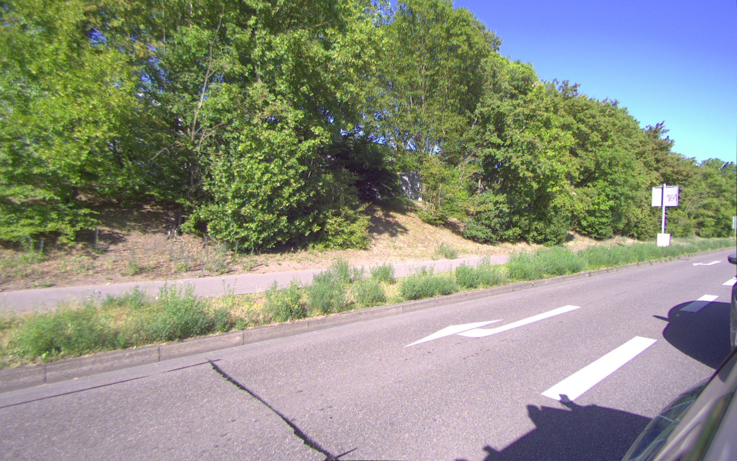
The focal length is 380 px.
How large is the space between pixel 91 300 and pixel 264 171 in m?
5.61

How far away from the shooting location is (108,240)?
30.2 feet

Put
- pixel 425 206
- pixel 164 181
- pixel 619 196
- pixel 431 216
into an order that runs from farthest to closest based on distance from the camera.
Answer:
pixel 619 196 → pixel 425 206 → pixel 431 216 → pixel 164 181

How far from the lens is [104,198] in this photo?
11.0 m

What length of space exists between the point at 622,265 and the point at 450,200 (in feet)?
24.1

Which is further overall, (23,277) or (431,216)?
(431,216)

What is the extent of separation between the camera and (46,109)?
7.68 m

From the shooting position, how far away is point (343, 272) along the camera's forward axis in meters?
8.08

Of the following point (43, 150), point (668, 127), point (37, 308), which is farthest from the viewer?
point (668, 127)

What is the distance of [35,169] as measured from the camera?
26.2 ft

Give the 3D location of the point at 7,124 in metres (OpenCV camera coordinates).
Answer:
(-7.50, -2.05, 8.02)

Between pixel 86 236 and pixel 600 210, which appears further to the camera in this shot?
pixel 600 210

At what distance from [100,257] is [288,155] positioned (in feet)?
16.5

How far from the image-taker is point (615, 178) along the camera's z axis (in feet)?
87.6

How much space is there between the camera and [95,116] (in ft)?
25.5

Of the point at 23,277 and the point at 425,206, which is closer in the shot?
the point at 23,277

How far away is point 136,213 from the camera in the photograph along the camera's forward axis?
1073 cm

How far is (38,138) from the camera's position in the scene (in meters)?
8.83

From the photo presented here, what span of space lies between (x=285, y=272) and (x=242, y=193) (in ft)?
9.37

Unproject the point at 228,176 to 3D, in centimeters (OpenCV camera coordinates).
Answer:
(-353, -125, 998)

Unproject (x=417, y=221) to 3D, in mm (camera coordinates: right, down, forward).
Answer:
(2524, -196, 17919)

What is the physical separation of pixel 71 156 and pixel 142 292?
3.93m

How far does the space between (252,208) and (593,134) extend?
85.8ft
